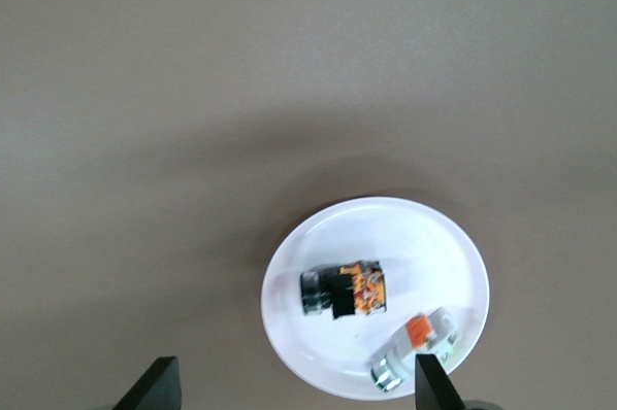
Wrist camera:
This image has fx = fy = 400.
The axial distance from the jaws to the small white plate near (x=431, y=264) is 16.9 cm.
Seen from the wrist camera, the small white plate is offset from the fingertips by 10.3 cm to the right.
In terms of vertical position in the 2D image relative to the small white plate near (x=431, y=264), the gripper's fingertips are further down.
